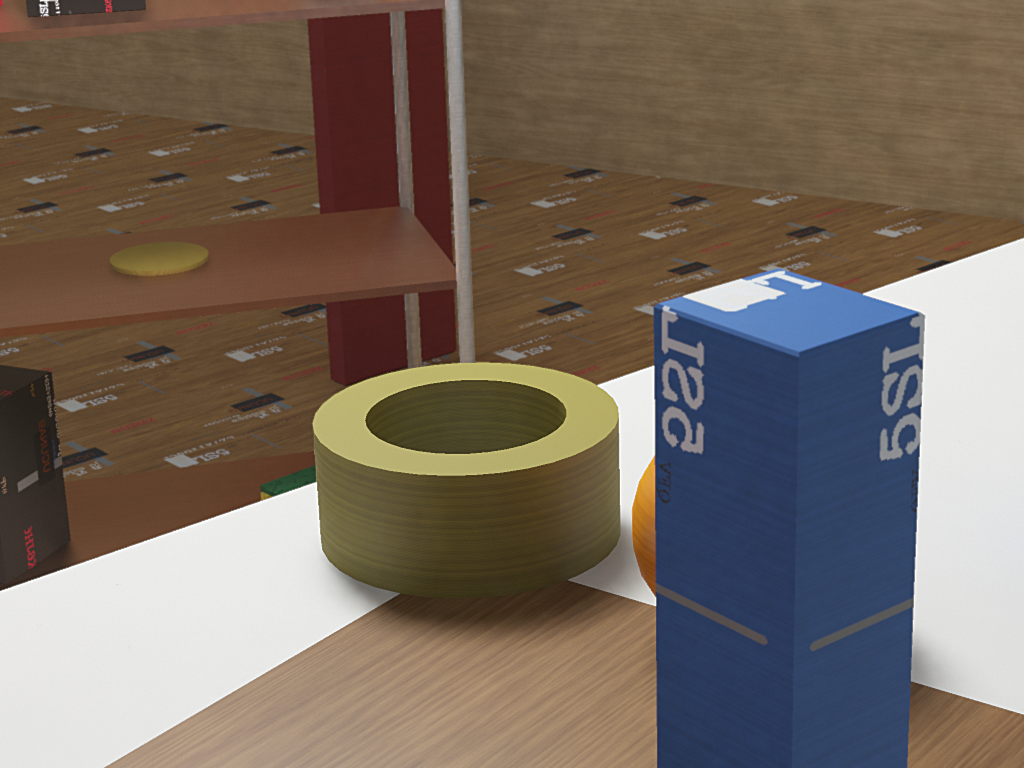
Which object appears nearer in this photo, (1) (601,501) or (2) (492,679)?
(2) (492,679)

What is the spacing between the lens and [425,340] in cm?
300.8

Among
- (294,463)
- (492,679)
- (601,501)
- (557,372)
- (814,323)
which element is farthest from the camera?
(294,463)

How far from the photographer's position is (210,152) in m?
4.19

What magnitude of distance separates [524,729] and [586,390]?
183 millimetres

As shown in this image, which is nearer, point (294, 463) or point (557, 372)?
point (557, 372)

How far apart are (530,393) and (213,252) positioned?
3.616 feet

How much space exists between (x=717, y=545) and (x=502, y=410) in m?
0.36

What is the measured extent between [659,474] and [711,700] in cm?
5.5

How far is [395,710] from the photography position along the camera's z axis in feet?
2.27

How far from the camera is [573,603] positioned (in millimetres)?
759

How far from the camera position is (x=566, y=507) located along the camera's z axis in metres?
0.77

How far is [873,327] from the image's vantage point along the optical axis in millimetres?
464

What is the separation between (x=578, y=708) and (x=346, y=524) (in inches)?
5.22

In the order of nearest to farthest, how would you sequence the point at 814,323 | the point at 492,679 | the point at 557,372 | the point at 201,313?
1. the point at 814,323
2. the point at 492,679
3. the point at 557,372
4. the point at 201,313

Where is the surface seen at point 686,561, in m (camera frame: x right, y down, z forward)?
(0.041, 0.041, 0.497)

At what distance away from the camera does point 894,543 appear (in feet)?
1.60

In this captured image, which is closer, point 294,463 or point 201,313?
point 201,313

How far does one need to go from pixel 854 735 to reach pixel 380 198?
7.975 ft

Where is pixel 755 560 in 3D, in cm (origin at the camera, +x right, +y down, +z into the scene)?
(5.5, 4.0, 47.8)

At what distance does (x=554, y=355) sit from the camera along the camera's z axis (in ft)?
9.94

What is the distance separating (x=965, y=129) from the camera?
3.58 meters

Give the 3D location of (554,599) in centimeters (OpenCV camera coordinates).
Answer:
(1.5, 7.7, 76.3)
